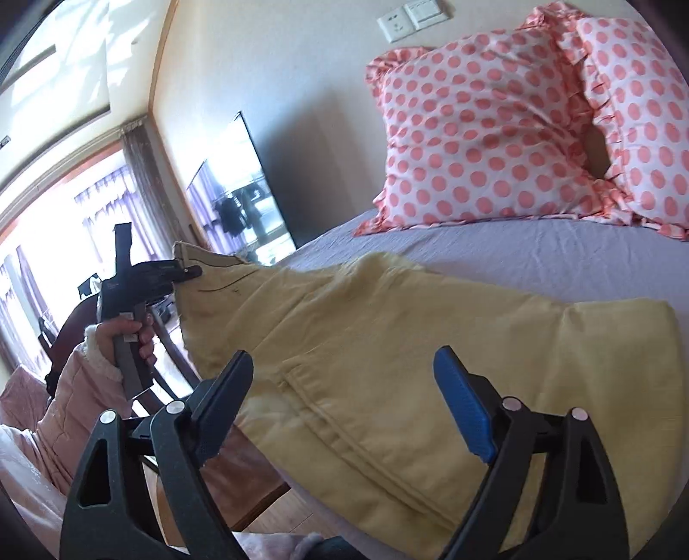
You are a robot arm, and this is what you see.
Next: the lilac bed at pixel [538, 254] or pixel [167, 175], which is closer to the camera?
lilac bed at pixel [538, 254]
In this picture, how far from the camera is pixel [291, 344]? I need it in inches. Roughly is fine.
11
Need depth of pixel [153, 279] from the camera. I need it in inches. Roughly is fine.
11
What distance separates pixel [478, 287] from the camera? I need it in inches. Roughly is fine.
9
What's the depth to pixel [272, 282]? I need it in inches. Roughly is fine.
15
